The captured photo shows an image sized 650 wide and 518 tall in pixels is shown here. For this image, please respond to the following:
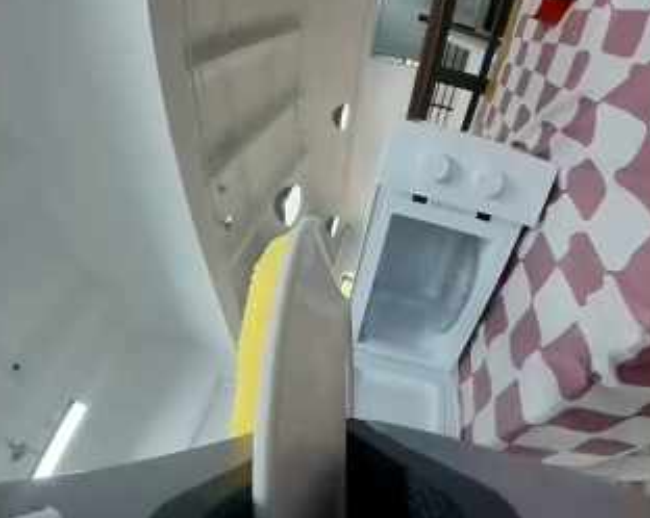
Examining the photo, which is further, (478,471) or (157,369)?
(157,369)

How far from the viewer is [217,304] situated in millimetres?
2539

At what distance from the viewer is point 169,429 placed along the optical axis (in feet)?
9.694

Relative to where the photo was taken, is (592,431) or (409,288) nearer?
(592,431)

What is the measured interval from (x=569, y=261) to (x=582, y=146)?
15.2 centimetres

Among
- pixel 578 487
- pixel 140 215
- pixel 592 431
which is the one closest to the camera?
pixel 578 487

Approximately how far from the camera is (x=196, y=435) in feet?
9.745

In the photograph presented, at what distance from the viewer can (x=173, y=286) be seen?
2502 mm

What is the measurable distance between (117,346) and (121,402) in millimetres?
633

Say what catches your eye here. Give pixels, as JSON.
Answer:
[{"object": "plate", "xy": [294, 429]}, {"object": "corn", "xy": [257, 335]}]

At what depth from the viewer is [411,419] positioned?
1.643 ft

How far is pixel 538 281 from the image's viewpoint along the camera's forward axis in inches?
15.06

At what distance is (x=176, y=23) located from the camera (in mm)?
1189

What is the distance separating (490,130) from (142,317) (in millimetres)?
3548

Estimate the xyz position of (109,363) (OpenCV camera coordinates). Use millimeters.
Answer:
(-2357, 1125, 2992)

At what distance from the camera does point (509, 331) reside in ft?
1.411

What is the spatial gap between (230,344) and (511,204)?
10.044 ft

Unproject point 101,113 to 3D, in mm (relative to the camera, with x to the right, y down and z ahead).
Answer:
(-1217, -785, 1428)
